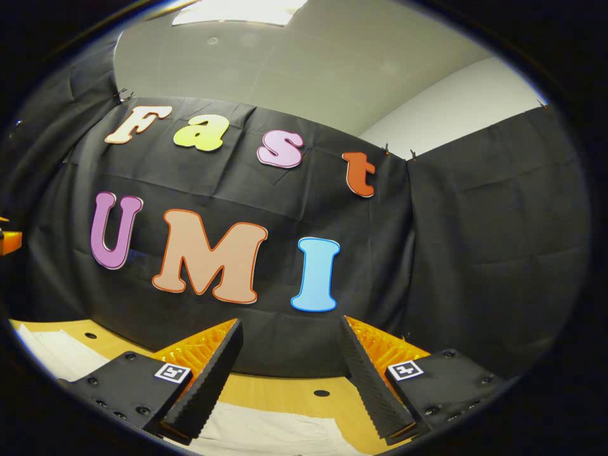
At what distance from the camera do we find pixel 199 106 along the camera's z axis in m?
0.69

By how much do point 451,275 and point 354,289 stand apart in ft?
1.58

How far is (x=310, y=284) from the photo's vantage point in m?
0.66

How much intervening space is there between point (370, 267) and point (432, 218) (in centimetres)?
48.6

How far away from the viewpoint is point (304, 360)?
23.03 inches

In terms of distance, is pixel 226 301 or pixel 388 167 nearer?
pixel 226 301

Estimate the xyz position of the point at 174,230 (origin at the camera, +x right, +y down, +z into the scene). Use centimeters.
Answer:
(-42.9, 0.8, 57.8)

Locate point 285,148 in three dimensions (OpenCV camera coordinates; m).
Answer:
(-0.071, -0.367, 0.765)

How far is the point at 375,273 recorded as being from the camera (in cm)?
78.4

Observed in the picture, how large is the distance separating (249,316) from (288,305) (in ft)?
0.45

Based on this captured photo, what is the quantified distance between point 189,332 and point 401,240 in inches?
40.08

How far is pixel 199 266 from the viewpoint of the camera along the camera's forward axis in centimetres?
58.4

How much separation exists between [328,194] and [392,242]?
1.287ft

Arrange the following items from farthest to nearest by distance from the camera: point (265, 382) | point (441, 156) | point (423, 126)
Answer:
point (423, 126) > point (441, 156) > point (265, 382)

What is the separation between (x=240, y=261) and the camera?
618 mm

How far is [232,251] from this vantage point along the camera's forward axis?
2.030 feet

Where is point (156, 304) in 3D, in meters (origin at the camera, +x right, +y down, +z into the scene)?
(-0.511, 0.305, 0.525)

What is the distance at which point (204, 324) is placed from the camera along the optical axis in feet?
1.83

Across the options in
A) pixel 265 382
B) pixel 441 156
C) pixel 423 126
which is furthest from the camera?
pixel 423 126

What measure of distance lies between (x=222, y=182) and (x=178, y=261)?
0.34 metres

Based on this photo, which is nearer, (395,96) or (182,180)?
(182,180)

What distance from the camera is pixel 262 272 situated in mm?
633
